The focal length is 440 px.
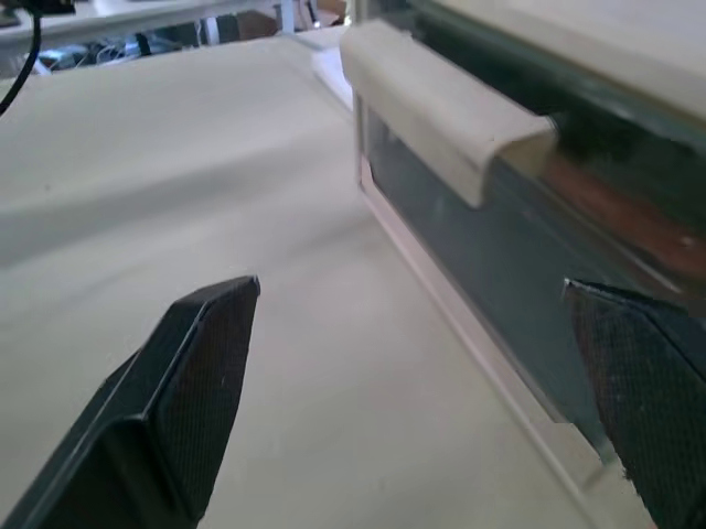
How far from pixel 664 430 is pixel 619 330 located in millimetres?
19

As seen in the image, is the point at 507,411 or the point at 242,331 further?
the point at 507,411

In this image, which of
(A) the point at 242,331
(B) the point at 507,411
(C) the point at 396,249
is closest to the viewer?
(A) the point at 242,331

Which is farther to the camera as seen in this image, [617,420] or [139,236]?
[139,236]

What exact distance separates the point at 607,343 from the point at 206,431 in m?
0.075

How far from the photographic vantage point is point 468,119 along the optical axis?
151 millimetres

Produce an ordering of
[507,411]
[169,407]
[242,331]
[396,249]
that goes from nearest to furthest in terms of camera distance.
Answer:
[169,407] → [242,331] → [507,411] → [396,249]

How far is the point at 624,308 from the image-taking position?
0.079 metres

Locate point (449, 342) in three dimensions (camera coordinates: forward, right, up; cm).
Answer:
(27.6, 6.4, -4.9)

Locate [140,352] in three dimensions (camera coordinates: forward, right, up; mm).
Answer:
(67, -32, -14)

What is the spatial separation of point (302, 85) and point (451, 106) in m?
0.473

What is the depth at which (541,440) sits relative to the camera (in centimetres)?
22.6

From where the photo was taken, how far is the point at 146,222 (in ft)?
1.249

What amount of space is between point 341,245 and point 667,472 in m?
0.294

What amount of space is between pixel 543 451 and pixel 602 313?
17.0 centimetres

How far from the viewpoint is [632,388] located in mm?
75

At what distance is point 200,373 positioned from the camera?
0.069 meters

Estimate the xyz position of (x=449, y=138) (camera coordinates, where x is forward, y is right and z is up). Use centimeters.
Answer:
(15.5, 3.6, 4.5)

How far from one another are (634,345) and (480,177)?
8.4 centimetres

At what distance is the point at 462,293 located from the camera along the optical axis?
0.269 metres

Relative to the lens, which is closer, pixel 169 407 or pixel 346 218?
pixel 169 407

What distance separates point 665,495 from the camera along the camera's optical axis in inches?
2.60

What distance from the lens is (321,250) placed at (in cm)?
34.7
